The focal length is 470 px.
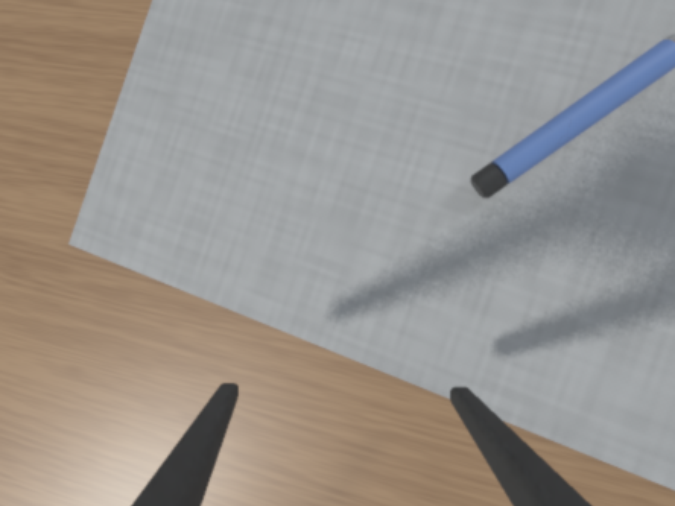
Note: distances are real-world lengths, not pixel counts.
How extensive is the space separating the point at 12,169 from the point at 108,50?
6.4cm

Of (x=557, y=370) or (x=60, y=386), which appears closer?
(x=557, y=370)

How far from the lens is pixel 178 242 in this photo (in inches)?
6.85

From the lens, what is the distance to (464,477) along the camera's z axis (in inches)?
6.03

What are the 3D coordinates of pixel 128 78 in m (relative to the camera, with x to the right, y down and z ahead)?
(-0.083, -0.070, 0.181)

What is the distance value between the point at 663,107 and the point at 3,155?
246 millimetres

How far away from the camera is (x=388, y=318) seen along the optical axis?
0.159 metres

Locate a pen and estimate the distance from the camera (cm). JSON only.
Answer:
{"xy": [587, 111], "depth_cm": 14.3}

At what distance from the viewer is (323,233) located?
0.164m

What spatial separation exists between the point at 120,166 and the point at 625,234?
0.589 ft

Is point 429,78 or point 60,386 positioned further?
point 60,386

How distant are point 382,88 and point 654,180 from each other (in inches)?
3.55

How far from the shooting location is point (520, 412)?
150 mm

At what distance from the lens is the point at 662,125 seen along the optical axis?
0.147m

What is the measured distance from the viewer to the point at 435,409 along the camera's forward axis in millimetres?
156

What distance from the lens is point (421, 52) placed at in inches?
6.35

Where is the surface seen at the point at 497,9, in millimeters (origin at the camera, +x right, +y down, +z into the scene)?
(54, -82, 158)
